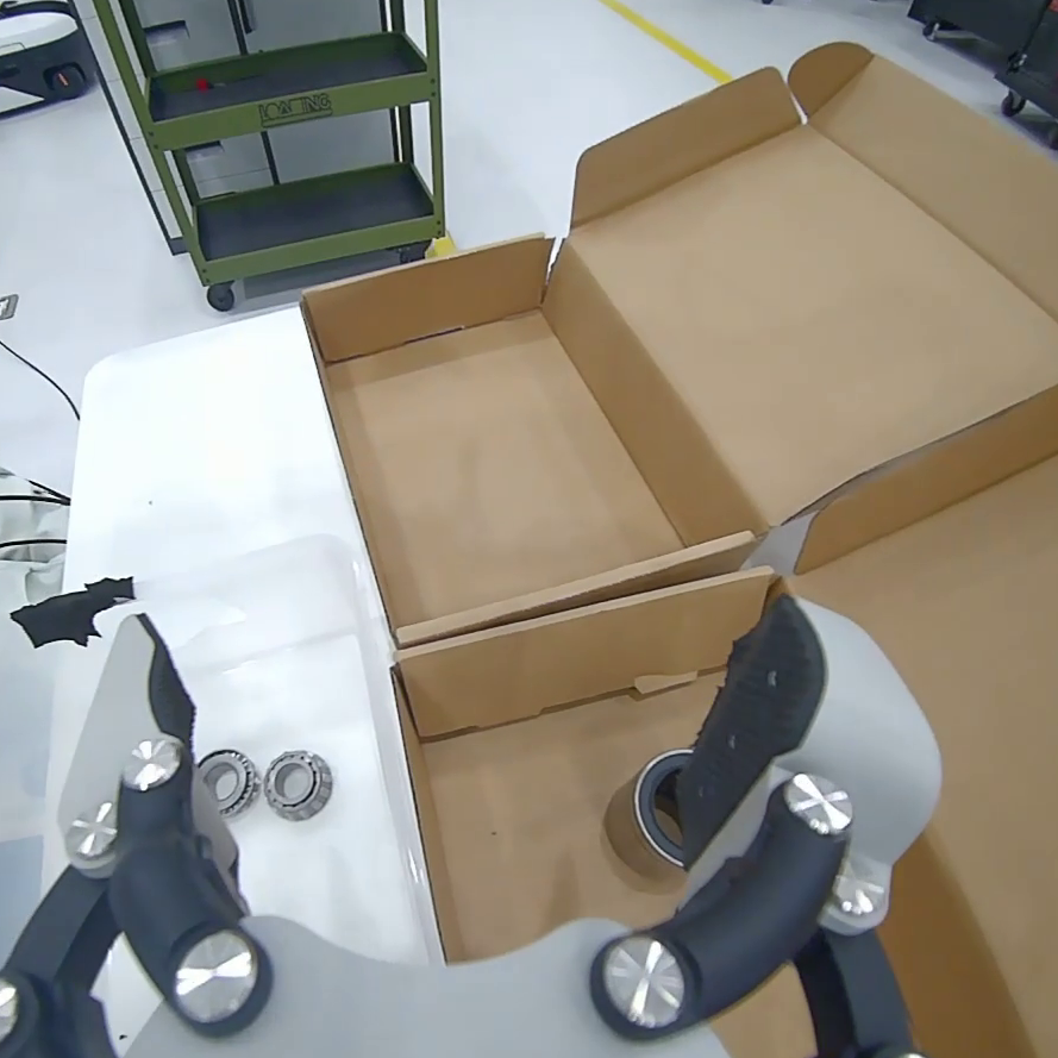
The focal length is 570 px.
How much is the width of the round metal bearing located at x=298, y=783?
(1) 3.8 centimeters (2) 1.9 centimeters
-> 1
